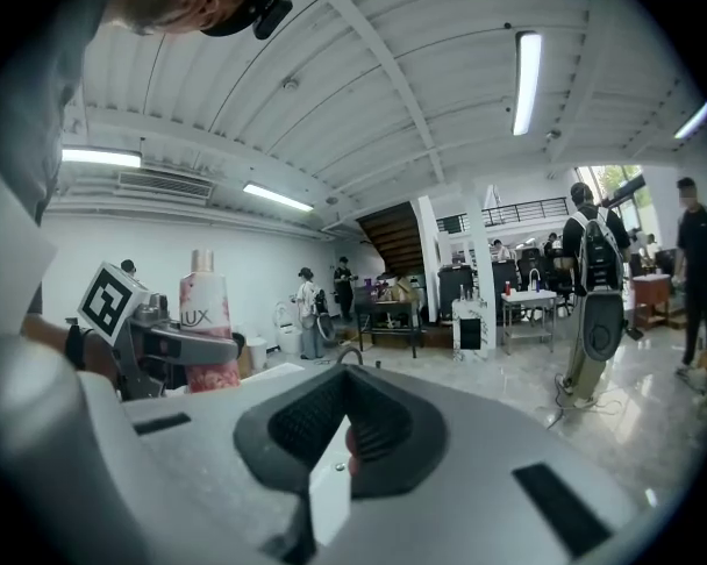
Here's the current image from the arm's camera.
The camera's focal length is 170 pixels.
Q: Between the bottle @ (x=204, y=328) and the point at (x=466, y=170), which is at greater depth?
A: The point at (x=466, y=170)
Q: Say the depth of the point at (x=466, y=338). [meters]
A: 2.088 m
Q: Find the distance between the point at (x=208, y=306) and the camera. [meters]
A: 0.171 m
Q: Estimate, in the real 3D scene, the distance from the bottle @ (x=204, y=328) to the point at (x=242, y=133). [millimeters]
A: 2244 mm
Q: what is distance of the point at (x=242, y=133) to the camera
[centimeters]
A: 132.8 cm
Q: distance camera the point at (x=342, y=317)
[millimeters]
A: 4634 mm
